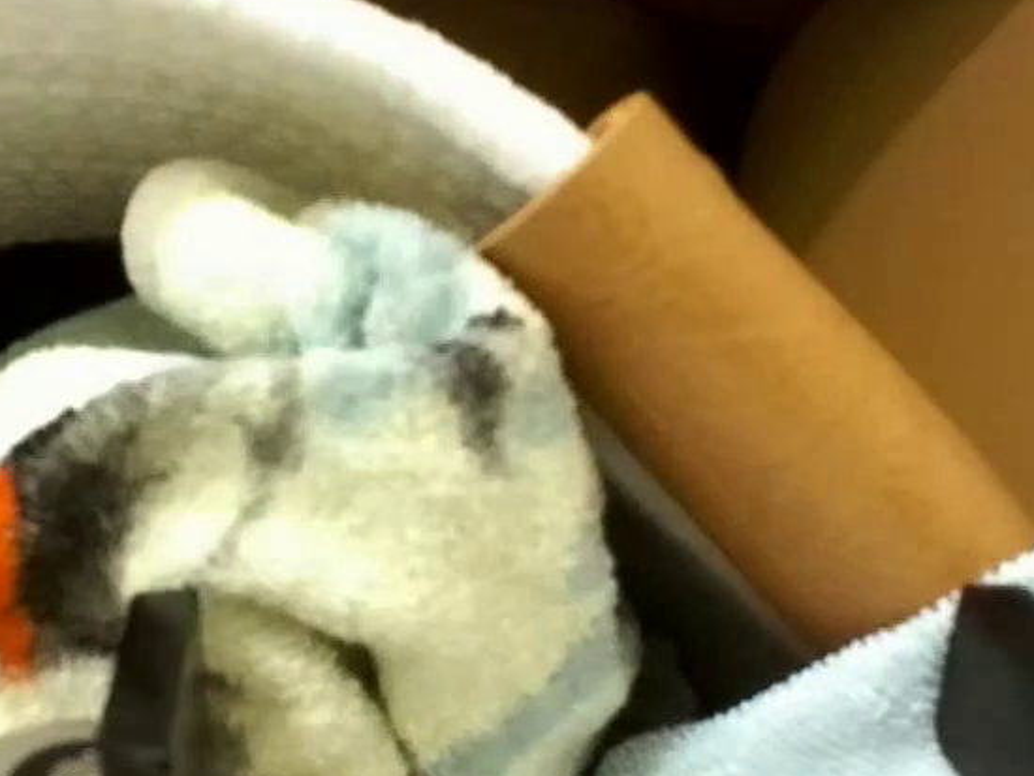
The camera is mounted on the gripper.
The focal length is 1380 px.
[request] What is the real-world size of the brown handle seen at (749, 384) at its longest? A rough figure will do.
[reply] Somewhere around 6 cm.
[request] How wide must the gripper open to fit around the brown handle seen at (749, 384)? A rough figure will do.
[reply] 3 cm, roughly.
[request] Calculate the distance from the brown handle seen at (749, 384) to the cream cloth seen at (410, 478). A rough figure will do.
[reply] 4 cm or so.
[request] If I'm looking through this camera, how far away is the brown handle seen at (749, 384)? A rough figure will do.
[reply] 15 cm.
